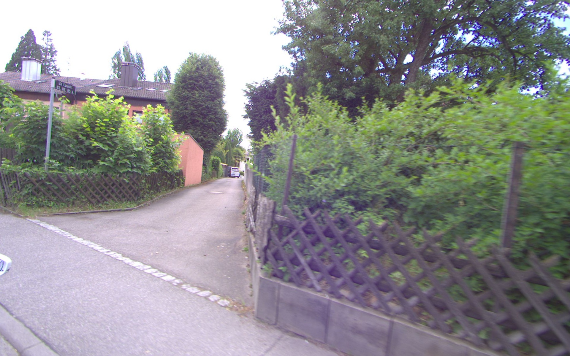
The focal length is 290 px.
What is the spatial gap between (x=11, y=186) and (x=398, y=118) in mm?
8331

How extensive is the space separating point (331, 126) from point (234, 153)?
56.9 metres

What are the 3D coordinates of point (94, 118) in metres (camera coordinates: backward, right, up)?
(-8.40, -5.50, 1.87)

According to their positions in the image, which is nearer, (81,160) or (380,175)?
(380,175)

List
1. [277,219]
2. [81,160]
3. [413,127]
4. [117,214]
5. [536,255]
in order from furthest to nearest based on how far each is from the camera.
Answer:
[81,160] > [117,214] > [413,127] > [277,219] > [536,255]

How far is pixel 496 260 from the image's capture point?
233 centimetres

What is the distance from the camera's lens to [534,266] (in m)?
2.15

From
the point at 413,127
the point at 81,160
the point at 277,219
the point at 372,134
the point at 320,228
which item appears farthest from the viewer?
the point at 81,160

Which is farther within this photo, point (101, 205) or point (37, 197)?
point (101, 205)

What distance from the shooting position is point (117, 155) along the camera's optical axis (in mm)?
8257

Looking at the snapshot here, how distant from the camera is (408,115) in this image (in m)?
3.51

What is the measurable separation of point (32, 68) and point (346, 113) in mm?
37085

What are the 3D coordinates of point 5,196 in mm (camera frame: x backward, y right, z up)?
(-6809, -6521, -242)

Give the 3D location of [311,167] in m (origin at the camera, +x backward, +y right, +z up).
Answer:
(-3.52, 0.31, 0.22)

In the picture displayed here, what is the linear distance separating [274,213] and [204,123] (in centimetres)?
2132

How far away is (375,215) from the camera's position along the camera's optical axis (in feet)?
10.5

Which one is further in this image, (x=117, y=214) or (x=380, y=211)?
(x=117, y=214)

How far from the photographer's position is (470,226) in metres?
3.22

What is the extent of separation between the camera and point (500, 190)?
8.65ft

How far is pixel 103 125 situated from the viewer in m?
8.12

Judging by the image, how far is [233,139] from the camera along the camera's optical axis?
200 feet

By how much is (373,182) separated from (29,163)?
313 inches

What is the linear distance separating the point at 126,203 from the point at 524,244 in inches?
338
